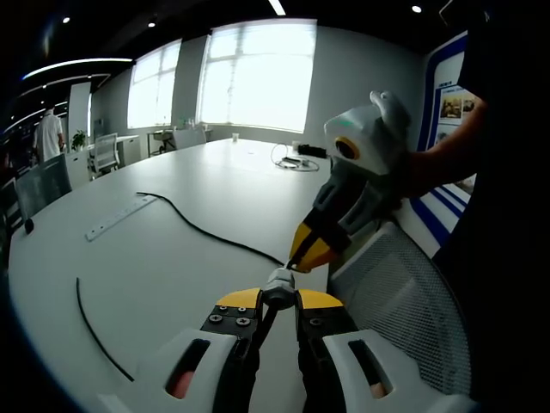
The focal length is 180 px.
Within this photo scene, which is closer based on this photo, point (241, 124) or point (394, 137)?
point (394, 137)

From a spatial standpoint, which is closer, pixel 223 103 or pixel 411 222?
pixel 411 222

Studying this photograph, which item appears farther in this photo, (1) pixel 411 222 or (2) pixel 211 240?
(1) pixel 411 222

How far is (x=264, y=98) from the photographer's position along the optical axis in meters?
2.30

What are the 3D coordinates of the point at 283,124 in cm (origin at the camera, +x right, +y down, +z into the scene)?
(7.0, -120.7, 241.2)

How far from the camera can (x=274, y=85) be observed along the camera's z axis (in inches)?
85.81

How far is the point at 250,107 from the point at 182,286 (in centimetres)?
272.3

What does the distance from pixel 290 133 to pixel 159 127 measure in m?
2.72

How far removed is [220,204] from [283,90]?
2.34 metres

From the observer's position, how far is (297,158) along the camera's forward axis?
1.31m

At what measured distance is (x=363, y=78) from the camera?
67.31 inches

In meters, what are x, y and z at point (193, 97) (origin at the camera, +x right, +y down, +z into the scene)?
(-1.448, -1.901, 2.451)

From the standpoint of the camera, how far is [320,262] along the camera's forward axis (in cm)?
17.9

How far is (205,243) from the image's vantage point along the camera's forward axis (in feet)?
1.25

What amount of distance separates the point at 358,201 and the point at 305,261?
3.31 inches

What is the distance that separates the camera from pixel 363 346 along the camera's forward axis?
0.05m

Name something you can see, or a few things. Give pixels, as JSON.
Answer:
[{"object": "cable gland", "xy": [279, 282]}]

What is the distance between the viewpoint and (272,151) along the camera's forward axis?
1.46 meters
